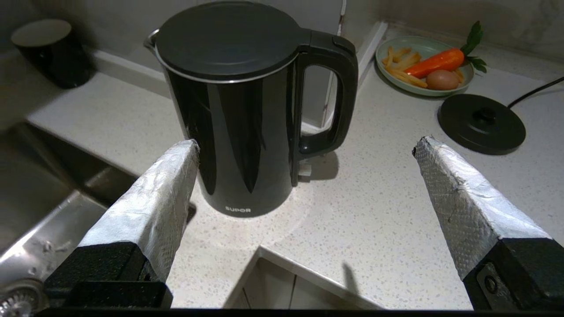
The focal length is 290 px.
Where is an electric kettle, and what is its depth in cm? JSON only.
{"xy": [239, 119], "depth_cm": 26.0}
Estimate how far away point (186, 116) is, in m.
0.274
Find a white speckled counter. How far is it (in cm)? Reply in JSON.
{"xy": [352, 211], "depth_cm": 40.1}
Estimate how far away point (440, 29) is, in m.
0.629
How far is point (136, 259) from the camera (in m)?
0.072
